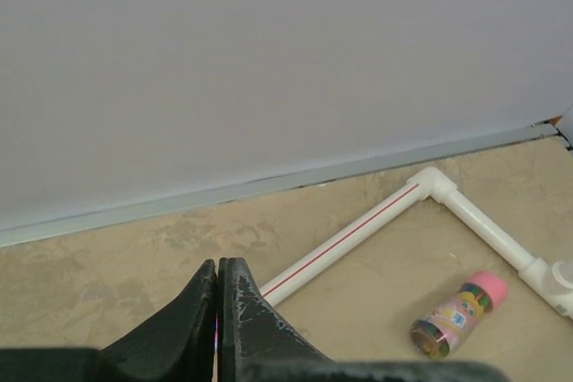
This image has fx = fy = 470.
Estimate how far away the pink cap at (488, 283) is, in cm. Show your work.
Physical size ≈ 3.8 cm
Opposite edges: (477, 273), (503, 298)
Size in the image = sqrt((503 - 477)^2 + (298 - 273)^2) = 36 px
Distance = focal length * physical size / size in the image = 470 * 3.8 / 36 = 49.6 cm
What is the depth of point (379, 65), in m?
0.53
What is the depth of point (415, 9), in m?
0.48
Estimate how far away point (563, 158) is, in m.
0.70
